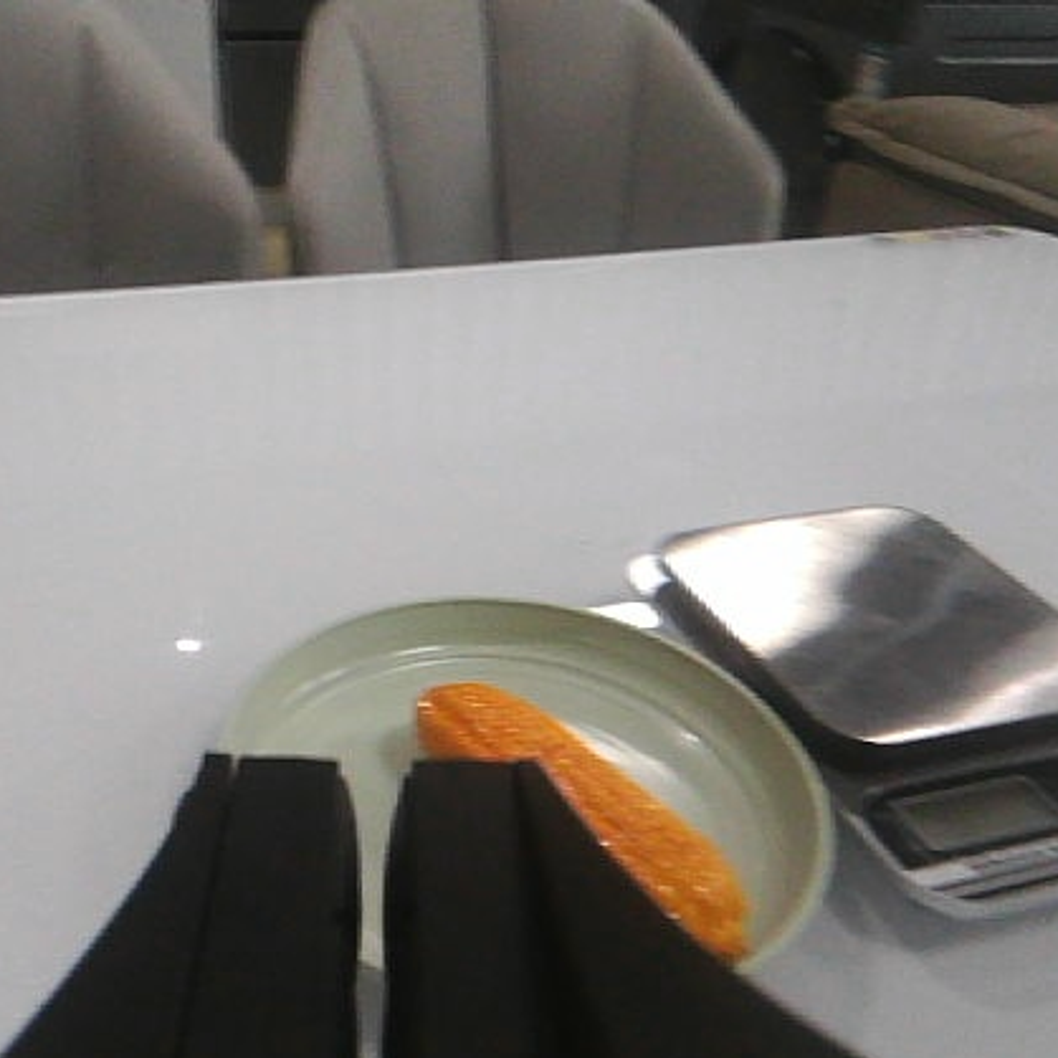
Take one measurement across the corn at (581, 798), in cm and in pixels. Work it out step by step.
Actual size ≈ 12.7 cm
Edges: (427, 691), (745, 912)
Size in the image = √((745 - 427)² + (912 - 691)²) = 387 px
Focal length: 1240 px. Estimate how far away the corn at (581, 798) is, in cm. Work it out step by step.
Depth = focal length · actual size / size in the image = 1240 · 12.7 / 387 = 40.7 cm
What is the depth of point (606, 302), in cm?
88.5
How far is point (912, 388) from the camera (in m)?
0.771
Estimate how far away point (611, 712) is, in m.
0.468
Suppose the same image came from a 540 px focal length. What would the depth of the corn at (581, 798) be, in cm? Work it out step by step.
Depth = focal length · actual size / size in the image = 540 · 12.7 / 387 = 17.7 cm
